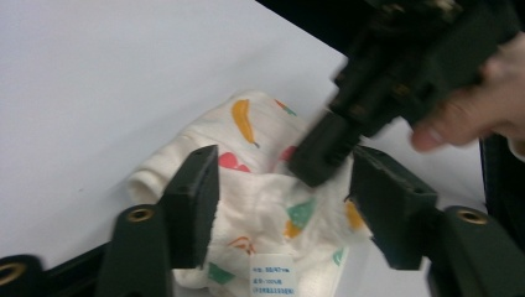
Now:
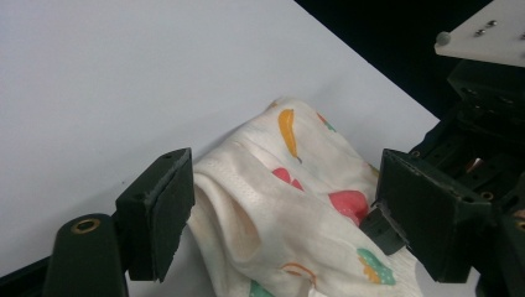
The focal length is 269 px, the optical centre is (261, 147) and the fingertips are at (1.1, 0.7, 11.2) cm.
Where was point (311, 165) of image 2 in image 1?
[269, 148]
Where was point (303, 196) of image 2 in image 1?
[250, 177]
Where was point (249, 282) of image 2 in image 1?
[208, 265]
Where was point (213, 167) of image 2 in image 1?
[155, 161]
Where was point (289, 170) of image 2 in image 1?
[237, 154]
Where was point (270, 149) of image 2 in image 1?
[221, 138]
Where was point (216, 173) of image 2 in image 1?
[157, 166]
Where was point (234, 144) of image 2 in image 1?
[181, 137]
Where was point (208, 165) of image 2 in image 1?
[151, 160]
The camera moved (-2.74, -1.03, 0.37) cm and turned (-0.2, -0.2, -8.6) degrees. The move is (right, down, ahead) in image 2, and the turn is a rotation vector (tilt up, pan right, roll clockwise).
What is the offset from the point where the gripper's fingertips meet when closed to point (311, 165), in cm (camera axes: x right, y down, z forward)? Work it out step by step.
Same point in image 1: (269, 148)
Lens distortion: small
Without the rotation = (269, 148) rotated by (0.2, 0.2, 8.6) degrees = (270, 148)
Parallax in x = 270 - 311 = -41 px
Pixels from centre = 270 - 261 = 9 px
Depth = (focal length · move right - pixels from centre · move ahead) / parallax = (269 · (-2.74) - 9 · 0.37) / (-41) = (-737.06 - 3.33) / (-41) = -740.39 / (-41) = 18.1 cm
Right of the camera = (x - centre x) · depth / focal length = (311 - 261) · 18.1 / 269 = 3.4 cm
Down from the camera = (y - centre y) · depth / focal length = (165 - 147) · 18.1 / 269 = 1.2 cm
Offset = (right, down, depth) - fingertips = (3.4, 1.2, 18.1) - (1.1, 0.7, 11.2) = (2.3, 0.5, 6.9) cm
If I closed now, would that point be between the fingertips? no
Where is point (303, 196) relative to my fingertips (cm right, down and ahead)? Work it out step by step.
Same point in image 1: (250, 177)
Lens distortion: small
Without the rotation = (250, 177) rotated by (0.2, 0.2, 8.6) degrees = (247, 174)
Parallax in x = 247 - 303 = -56 px
Pixels from centre = 247 - 261 = -14 px
Depth = (focal length · move right - pixels from centre · move ahead) / parallax = (269 · (-2.74) - (-14) · 0.37) / (-56) = (-737.06 - (-5.18)) / (-56) = -731.88 / (-56) = 13.1 cm
Right of the camera = (x - centre x) · depth / focal length = (303 - 261) · 13.1 / 269 = 2.0 cm
Down from the camera = (y - centre y) · depth / focal length = (196 - 147) · 13.1 / 269 = 2.4 cm
Offset = (right, down, depth) - fingertips = (2.0, 2.4, 13.1) - (1.1, 0.7, 11.2) = (0.9, 1.7, 1.9) cm
If I closed now, would that point be between the fingertips? no
